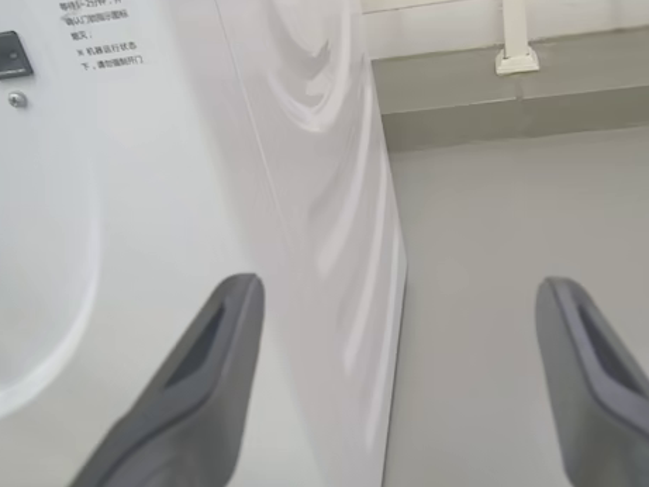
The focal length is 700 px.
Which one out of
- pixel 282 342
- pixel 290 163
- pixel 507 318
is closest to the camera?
pixel 282 342

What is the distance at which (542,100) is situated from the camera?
113.1cm

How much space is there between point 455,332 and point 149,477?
0.762 m

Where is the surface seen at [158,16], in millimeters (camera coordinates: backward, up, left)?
(-303, 99, 71)

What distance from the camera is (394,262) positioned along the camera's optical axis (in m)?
0.830

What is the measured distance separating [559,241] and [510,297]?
5.21 inches

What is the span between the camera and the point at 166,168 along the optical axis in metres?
0.345

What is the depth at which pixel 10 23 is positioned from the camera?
0.336 meters

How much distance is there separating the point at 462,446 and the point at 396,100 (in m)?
0.721

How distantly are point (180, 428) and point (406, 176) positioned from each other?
1095 mm

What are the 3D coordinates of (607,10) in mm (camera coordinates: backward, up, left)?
(-1265, 444, -537)

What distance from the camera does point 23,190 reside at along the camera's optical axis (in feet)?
1.294

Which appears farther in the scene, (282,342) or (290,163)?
(290,163)

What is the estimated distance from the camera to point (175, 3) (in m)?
0.309

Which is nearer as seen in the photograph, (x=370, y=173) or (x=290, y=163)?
(x=290, y=163)

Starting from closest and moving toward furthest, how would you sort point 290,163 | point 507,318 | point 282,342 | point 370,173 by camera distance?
point 282,342
point 290,163
point 370,173
point 507,318

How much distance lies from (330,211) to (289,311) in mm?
138

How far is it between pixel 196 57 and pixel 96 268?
5.38 inches

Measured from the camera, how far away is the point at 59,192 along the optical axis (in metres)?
0.389

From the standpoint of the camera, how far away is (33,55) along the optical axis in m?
0.343

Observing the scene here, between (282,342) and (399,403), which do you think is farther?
(399,403)

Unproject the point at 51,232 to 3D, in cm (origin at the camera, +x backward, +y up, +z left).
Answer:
(-40.8, 0.6, 15.5)

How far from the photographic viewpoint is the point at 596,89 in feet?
3.635
